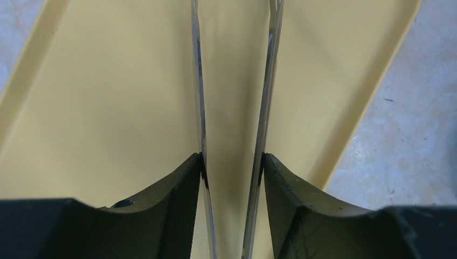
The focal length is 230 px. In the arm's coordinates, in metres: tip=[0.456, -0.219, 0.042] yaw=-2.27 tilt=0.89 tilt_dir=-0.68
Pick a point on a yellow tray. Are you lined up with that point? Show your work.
Yellow tray: pixel (99, 127)
Going straight down, the gripper lands at: (232, 157)
Error right in the image ≈ -0.095 m
Error up in the image ≈ 0.021 m
Image right, in the arm's axes = (cos(yaw), sin(yaw)) = (cos(-2.27), sin(-2.27)) = (-0.644, -0.765)
Image up, in the arm's axes = (-sin(yaw), cos(yaw)) = (0.765, -0.644)
Move = error right × image right + error up × image up = -0.095 × (-0.644, -0.765) + 0.021 × (0.765, -0.644) = (0.077, 0.059) m
Target = tip + move = (0.456, -0.219) + (0.077, 0.059) = (0.533, -0.160) m
Length of the move = √(0.077² + 0.059²) = 0.097 m
Lined up (within 0.02 m)? 0.097 ≥ 0.02, so no
